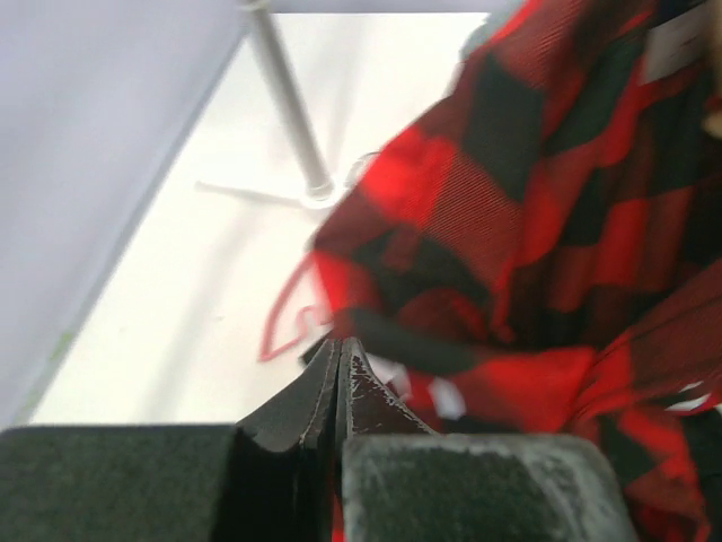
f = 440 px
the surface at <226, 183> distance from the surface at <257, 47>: 25.3 cm.
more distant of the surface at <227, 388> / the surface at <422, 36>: The surface at <422, 36>.
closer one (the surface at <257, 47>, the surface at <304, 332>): The surface at <257, 47>.
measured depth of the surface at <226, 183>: 57.8 cm.
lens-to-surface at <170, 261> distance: 54.9 cm.
